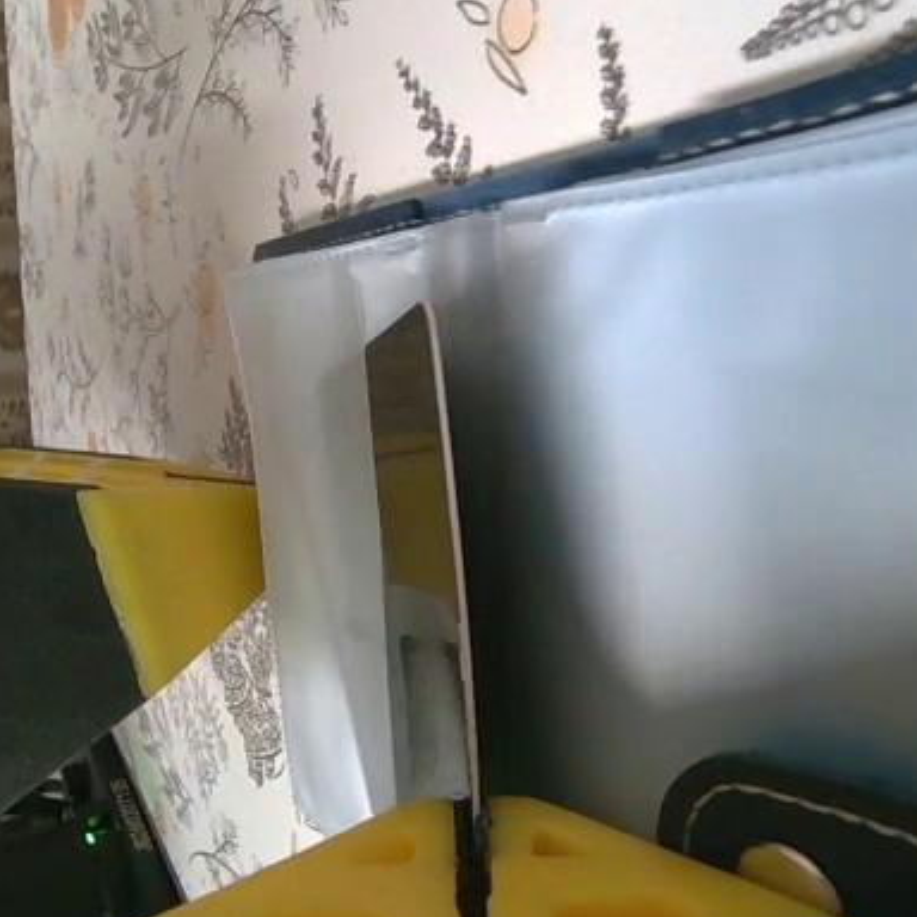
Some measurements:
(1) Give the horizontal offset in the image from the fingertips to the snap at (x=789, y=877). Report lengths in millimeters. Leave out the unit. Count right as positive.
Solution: 25
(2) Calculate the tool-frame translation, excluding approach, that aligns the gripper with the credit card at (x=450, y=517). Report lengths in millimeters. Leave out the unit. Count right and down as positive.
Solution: -2, -26
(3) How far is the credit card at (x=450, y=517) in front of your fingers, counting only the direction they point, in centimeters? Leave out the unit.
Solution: 2.0
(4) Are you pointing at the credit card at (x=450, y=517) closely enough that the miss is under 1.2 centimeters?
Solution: No
